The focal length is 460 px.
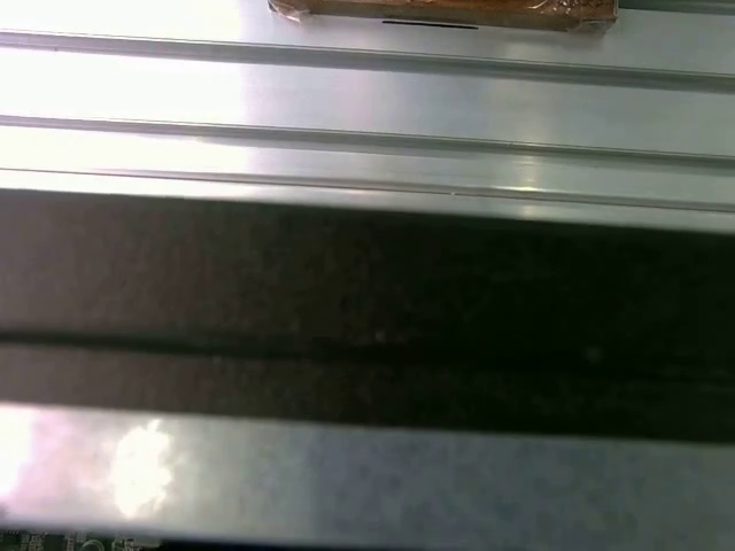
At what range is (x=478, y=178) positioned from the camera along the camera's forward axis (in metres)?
0.208

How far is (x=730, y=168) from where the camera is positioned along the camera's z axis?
21.1 cm

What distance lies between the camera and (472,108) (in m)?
0.207

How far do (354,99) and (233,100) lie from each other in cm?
5.5

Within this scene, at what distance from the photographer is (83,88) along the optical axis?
206 mm

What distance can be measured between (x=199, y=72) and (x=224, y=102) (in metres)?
0.018

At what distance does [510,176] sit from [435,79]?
5.6 cm

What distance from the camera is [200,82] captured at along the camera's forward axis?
0.206m

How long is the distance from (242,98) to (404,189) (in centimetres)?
8.5

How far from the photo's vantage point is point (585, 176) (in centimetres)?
20.8

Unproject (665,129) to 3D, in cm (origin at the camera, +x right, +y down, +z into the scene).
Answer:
(13.9, -7.0, 20.8)

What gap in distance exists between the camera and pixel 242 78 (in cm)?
20.7

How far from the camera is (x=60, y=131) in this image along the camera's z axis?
0.676 ft

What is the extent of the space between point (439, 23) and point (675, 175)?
13.0cm

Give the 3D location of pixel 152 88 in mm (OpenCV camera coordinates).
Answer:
(-97, -87, 206)

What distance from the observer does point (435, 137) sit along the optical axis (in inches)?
8.14

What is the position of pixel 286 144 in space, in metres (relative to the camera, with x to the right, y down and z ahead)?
(-0.036, -0.062, 0.207)

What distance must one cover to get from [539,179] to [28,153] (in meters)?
0.233
